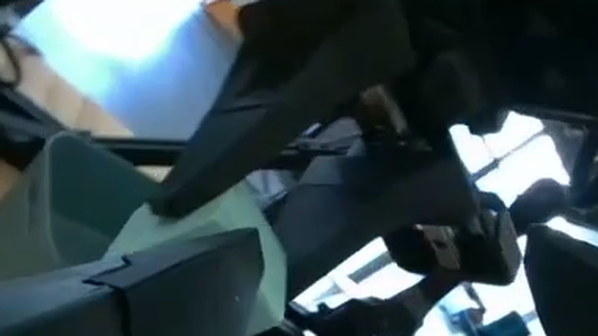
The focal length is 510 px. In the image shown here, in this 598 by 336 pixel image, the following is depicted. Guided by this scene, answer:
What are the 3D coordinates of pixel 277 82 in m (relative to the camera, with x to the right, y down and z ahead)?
(-0.006, -0.023, 0.136)

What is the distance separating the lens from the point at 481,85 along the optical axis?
0.163 meters

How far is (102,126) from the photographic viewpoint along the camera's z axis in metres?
0.619

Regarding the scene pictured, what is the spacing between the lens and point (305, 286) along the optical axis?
13.8 centimetres

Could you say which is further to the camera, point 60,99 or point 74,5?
point 74,5

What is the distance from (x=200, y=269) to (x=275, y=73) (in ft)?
0.233

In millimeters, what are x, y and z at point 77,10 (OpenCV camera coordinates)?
(-1109, -796, 2636)

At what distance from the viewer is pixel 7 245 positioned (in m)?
0.367

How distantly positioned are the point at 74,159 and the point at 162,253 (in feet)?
1.248

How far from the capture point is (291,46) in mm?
147

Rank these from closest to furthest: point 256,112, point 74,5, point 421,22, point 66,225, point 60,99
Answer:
point 256,112 < point 421,22 < point 66,225 < point 60,99 < point 74,5

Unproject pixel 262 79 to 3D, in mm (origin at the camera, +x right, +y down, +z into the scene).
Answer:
(-10, -24, 140)

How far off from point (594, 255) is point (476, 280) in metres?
0.123

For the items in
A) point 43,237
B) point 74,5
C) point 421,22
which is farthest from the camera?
point 74,5

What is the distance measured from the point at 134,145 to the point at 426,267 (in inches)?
13.38

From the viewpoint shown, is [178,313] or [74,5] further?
[74,5]

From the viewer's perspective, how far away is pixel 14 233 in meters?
0.367

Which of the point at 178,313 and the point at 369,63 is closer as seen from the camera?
the point at 178,313

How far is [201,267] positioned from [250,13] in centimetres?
9.4

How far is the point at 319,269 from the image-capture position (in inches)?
5.52

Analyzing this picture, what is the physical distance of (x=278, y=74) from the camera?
0.454ft

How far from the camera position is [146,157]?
47.7 centimetres

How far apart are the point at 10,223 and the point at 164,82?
2.757 m
